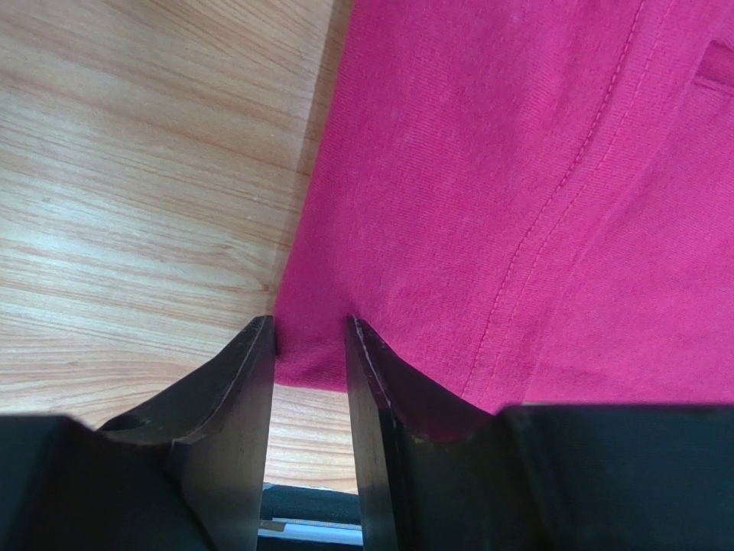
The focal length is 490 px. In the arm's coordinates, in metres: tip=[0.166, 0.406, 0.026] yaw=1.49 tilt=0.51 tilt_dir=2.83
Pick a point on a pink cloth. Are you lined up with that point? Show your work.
Pink cloth: at (553, 226)
Going straight down, the gripper lands at: (306, 319)
Error right in the picture ≈ 0.077 m
Error up in the picture ≈ 0.027 m
Picture right, in the arm's axes = (cos(yaw), sin(yaw)) = (cos(1.49), sin(1.49)) = (0.081, 0.997)
Picture up, in the arm's axes = (-sin(yaw), cos(yaw)) = (-0.997, 0.081)
Move = error right × picture right + error up × picture up = 0.077 × (0.081, 0.997) + 0.027 × (-0.997, 0.081) = (-0.021, 0.079) m
New position = tip + move = (0.166, 0.406) + (-0.021, 0.079) = (0.145, 0.485) m
Distance to move = √((-0.021)² + 0.079²) = 0.082 m
Lined up (within 0.02 m)? 0.082 ≥ 0.02, so no
